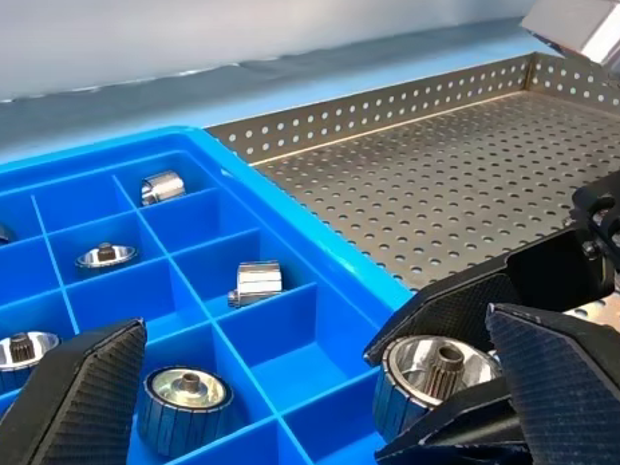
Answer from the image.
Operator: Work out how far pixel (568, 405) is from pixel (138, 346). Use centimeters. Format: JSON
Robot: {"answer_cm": 7}
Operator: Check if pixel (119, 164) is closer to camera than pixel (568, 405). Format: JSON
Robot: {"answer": false}
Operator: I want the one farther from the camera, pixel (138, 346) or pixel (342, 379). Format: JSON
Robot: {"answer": "pixel (342, 379)"}
